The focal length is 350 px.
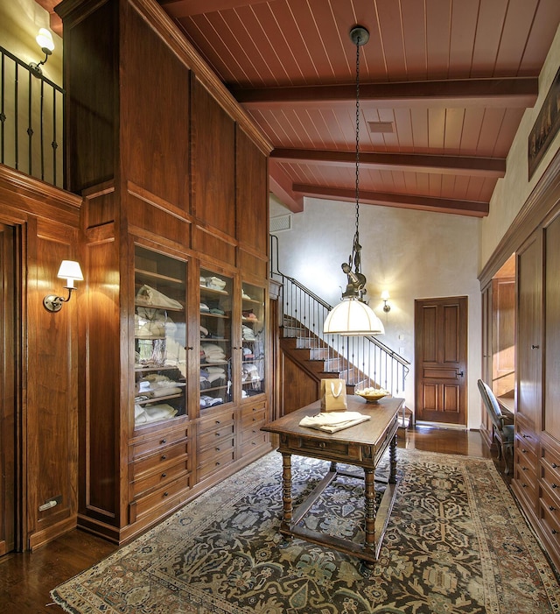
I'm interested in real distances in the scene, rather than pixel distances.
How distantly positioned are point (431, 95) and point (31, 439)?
424 cm

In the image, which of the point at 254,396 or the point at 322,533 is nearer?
the point at 322,533

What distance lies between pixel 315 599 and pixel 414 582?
0.62 meters

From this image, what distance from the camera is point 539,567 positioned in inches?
87.4

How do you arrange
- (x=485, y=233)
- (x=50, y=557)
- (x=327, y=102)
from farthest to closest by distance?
1. (x=485, y=233)
2. (x=327, y=102)
3. (x=50, y=557)

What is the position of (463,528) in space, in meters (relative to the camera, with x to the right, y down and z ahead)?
(1.39, 1.68, 2.68)

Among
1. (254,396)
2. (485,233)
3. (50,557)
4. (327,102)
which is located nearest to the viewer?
(50,557)

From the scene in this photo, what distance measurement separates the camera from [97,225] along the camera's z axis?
2.72 m

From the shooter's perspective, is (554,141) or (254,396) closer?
(554,141)

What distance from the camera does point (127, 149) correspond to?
103 inches

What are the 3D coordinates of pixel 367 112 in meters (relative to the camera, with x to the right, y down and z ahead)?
(0.93, -2.06, 3.75)

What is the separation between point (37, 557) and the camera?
2.33 m

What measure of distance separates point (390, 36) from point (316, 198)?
470cm

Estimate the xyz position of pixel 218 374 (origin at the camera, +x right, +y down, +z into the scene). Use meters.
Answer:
(-0.63, 0.69, 3.63)

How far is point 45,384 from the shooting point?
2562mm

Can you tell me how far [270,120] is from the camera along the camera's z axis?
4.41 m

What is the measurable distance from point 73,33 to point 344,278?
5429 mm

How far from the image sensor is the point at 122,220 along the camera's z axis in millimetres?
2578

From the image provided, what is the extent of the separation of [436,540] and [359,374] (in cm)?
413

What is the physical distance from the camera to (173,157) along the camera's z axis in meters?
3.09

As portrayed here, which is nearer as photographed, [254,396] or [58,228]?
[58,228]

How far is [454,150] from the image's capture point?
13.8ft

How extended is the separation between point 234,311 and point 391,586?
8.82 feet
